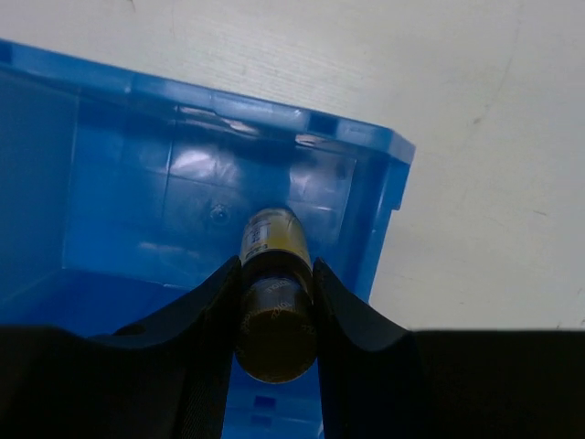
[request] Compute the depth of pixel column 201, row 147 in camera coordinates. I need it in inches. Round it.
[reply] 10 inches
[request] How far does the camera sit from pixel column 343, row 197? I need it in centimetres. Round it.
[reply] 27 centimetres
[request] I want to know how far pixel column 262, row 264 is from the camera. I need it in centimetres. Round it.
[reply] 14 centimetres
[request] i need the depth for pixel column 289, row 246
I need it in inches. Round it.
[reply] 6 inches
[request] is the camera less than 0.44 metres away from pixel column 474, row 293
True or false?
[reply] True
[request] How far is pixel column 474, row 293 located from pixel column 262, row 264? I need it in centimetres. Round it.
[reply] 23 centimetres
